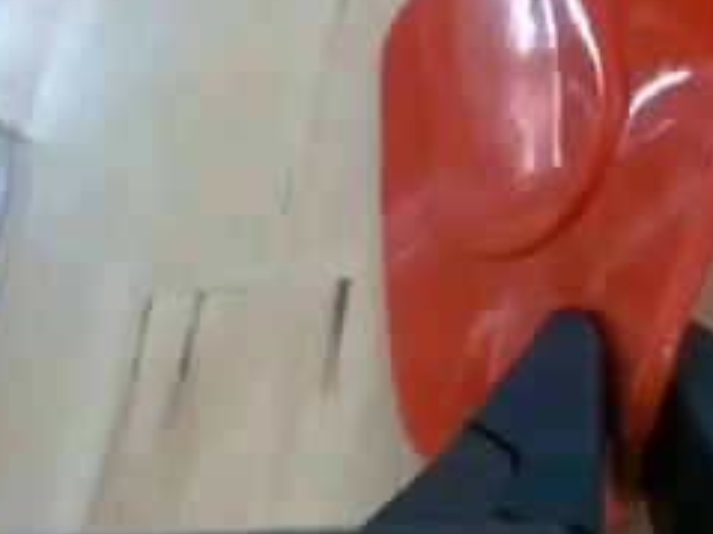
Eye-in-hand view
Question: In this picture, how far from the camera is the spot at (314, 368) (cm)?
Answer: 13.8 centimetres from the camera.

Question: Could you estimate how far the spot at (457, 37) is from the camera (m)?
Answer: Looks like 0.122 metres.

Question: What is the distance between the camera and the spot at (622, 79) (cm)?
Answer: Close to 10.0 centimetres.

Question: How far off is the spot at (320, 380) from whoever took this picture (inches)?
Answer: Its depth is about 5.4 inches.

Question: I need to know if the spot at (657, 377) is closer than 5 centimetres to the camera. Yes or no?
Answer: No.

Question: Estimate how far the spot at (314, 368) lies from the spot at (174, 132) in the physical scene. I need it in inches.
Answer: Roughly 2.2 inches.

